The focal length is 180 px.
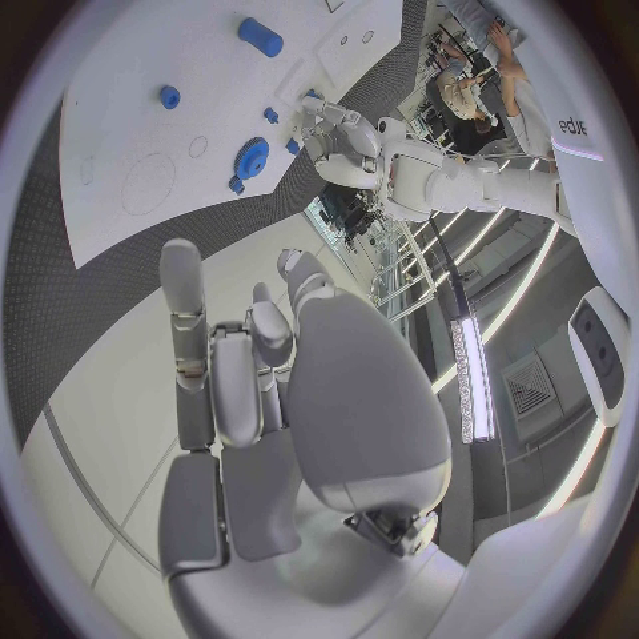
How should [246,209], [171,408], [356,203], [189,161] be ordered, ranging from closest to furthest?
[189,161], [246,209], [171,408], [356,203]

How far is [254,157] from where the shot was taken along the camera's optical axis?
0.220 m

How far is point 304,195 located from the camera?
24.47 inches

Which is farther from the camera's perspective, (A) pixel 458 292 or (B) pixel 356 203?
(B) pixel 356 203

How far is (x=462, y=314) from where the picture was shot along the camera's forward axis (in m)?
0.554

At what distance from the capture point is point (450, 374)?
3.891 ft

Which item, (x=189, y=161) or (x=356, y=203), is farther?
(x=356, y=203)

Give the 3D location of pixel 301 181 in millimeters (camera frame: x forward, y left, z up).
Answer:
(491, 34, 342)

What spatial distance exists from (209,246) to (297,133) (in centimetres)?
27.6

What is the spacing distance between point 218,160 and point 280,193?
29.2 centimetres

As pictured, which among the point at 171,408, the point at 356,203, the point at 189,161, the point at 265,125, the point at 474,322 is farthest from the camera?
the point at 356,203

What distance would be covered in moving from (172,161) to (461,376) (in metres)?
0.836

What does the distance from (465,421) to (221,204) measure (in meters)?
0.820

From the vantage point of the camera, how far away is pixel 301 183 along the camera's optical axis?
1.642 ft

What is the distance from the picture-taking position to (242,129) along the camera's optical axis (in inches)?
6.94

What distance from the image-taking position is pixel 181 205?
0.642 ft

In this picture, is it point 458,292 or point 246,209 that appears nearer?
point 246,209

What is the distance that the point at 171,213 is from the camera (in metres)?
0.188

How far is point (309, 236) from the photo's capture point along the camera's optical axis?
1472 millimetres

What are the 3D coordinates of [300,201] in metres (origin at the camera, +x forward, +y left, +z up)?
(0.652, 0.049, 0.375)

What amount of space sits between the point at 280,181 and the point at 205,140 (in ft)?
0.911

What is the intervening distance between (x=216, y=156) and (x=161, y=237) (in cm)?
12.8

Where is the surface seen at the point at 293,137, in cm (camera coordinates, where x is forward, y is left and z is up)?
(27.3, 3.6, 27.7)
